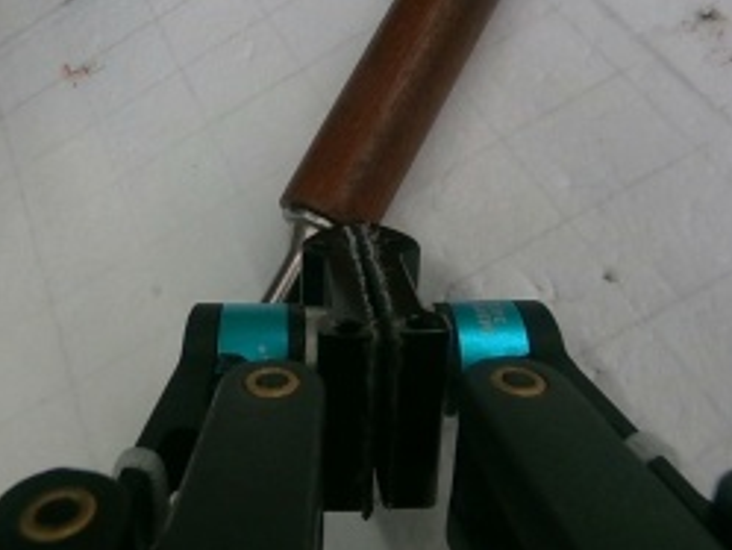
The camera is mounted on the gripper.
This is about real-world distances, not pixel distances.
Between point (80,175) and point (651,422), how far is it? The distance from point (651,422) to point (80,175) is 0.123 metres.
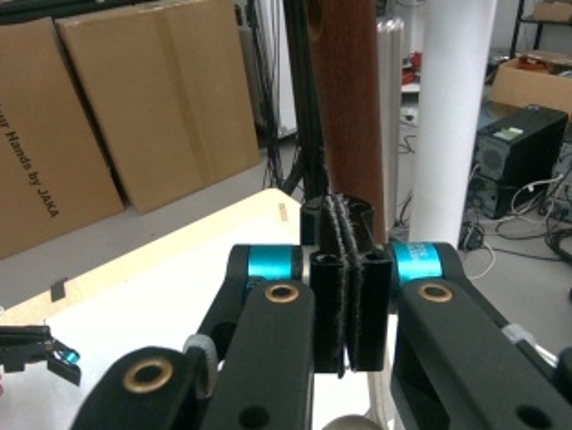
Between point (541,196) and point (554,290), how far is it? The distance from point (554,290) to point (541,196) is 0.447 metres.
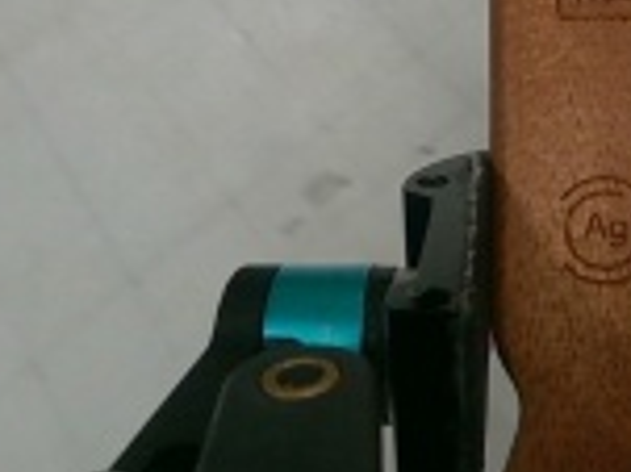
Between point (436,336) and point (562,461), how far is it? The distance from point (562,461) to point (436,336) is 0.023 metres.
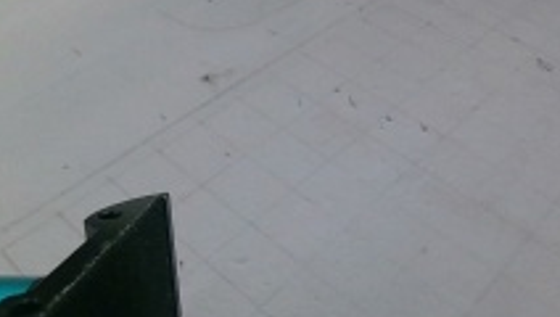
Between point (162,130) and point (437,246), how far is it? The distance from point (437,246) to point (162,130) is 0.108 metres.
